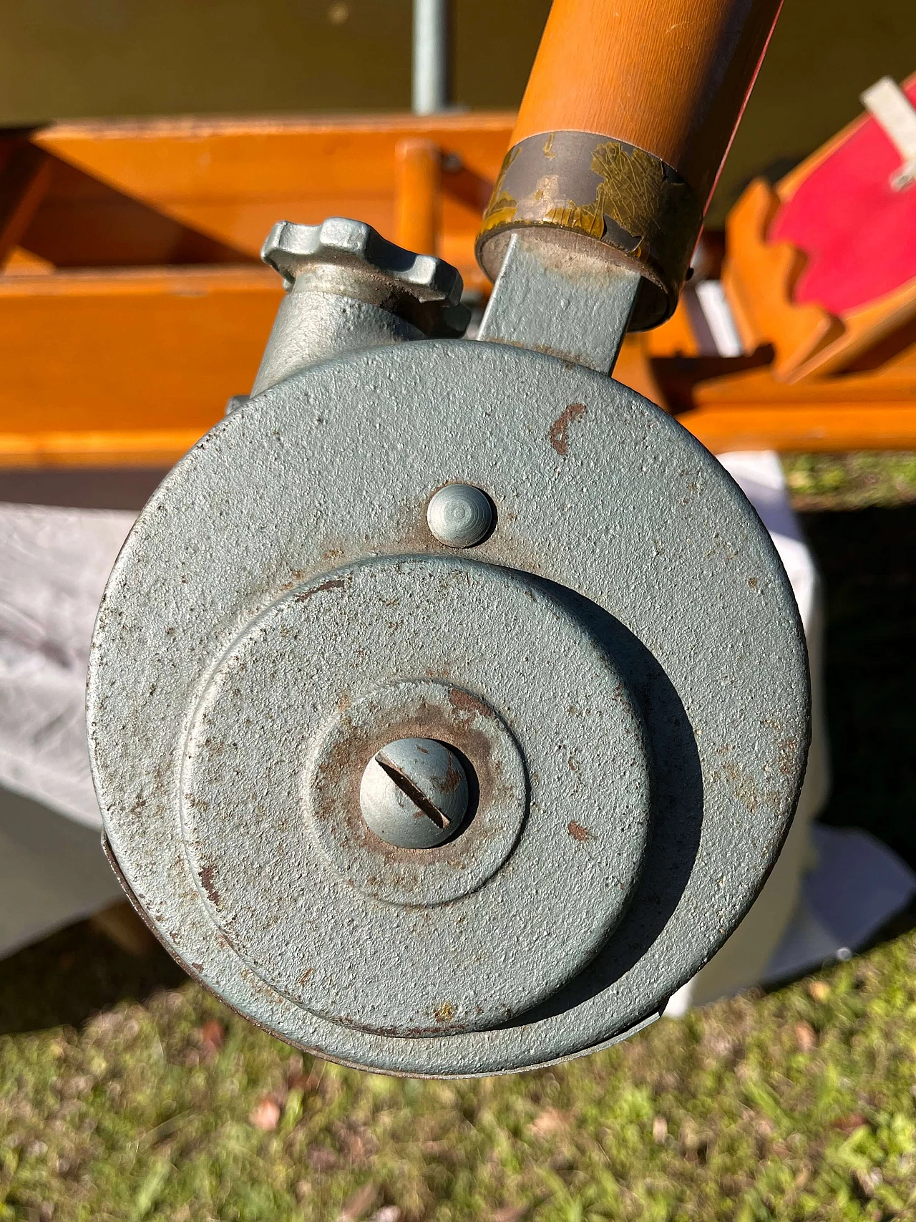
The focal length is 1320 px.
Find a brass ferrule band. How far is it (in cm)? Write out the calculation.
Pixel: (599, 208)
Edges: (501, 169), (694, 245)
Size in pixels = sqrt((694 - 501)^2 + (245 - 169)^2) = 207 px
Physical size: about 3.9 cm
Distance from the camera = focal length * physical size / size in pixels = 1320 * 3.9 / 207 = 24.9 cm
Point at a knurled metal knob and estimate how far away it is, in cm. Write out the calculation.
Pixel: (369, 273)
Edges: (269, 233), (469, 312)
Size in pixels = sqrt((469 - 269)^2 + (312 - 233)^2) = 215 px
Physical size: about 4.2 cm
Distance from the camera = focal length * physical size / size in pixels = 1320 * 4.2 / 215 = 25.8 cm
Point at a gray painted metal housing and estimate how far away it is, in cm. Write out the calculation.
Pixel: (468, 658)
Edges: (444, 1073), (449, 340)
Size in pixels = sqrt((449 - 444)^2 + (1073 - 340)^2) = 733 px
Physical size: about 13.2 cm
Distance from the camera = focal length * physical size / size in pixels = 1320 * 13.2 / 733 = 23.8 cm
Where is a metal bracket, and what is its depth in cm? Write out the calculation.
Pixel: (561, 300)
Edges: (496, 279), (628, 321)
Size in pixels = sqrt((628 - 496)^2 + (321 - 279)^2) = 139 px
Physical size: about 2.6 cm
Distance from the camera = focal length * physical size / size in pixels = 1320 * 2.6 / 139 = 24.7 cm
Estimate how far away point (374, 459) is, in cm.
23.7
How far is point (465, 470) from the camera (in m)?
0.237
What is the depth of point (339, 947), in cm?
23.3
